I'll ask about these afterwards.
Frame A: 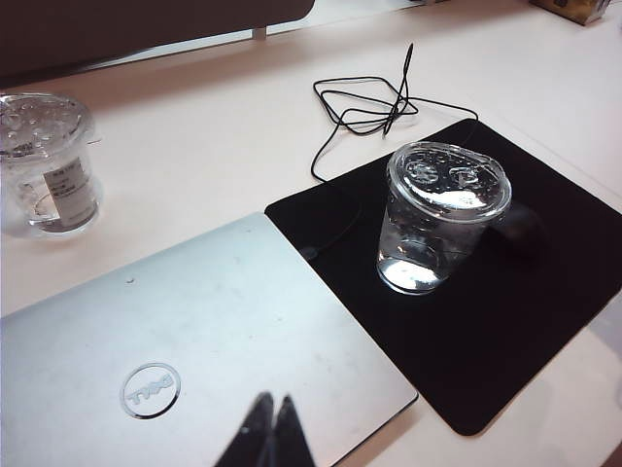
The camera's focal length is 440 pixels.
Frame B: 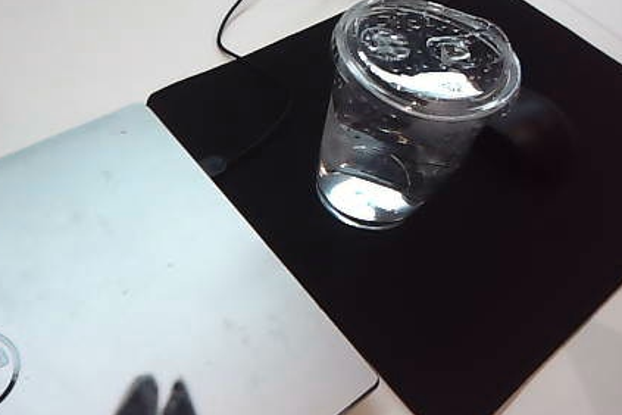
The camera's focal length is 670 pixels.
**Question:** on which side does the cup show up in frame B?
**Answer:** right

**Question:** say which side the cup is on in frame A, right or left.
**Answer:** right

